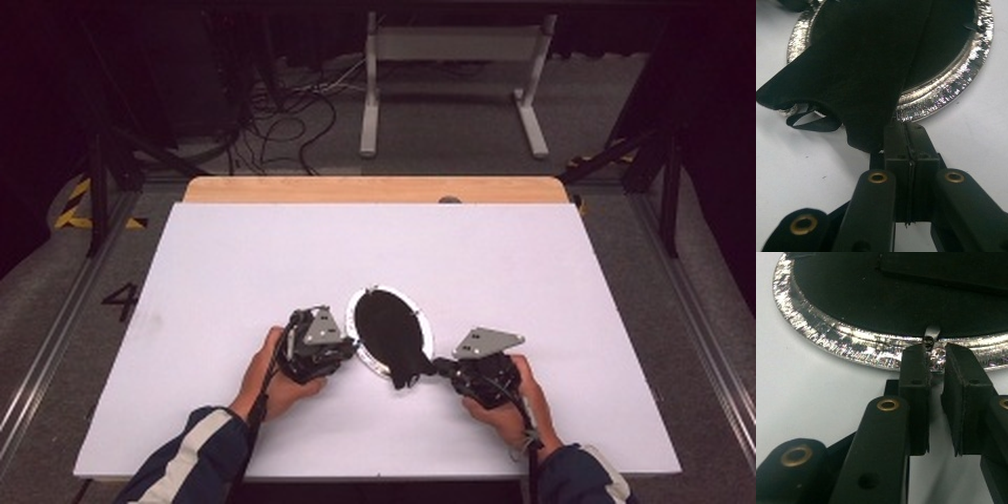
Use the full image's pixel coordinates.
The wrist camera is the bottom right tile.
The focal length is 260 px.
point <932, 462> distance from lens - 9.8 centimeters
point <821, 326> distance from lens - 12.0 centimeters
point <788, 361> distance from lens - 13.2 centimeters
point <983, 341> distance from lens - 9.7 centimeters
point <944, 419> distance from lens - 10.1 centimeters
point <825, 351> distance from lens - 12.6 centimeters
